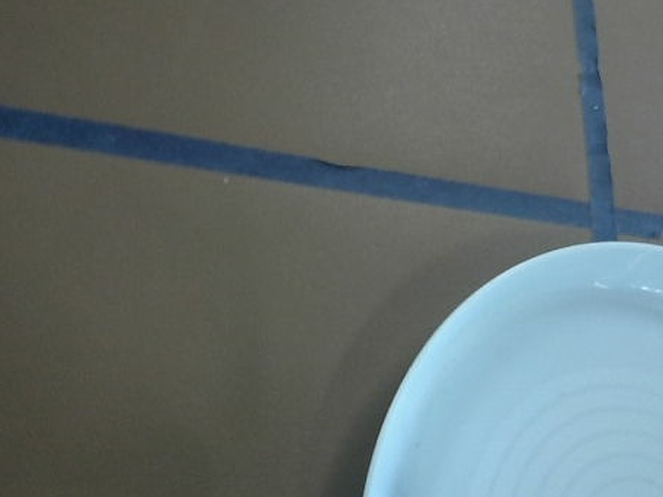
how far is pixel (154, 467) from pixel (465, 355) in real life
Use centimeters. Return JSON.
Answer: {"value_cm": 9.0}
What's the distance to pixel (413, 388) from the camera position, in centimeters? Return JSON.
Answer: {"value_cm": 18.3}
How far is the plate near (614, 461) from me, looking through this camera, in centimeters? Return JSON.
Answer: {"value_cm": 20.2}
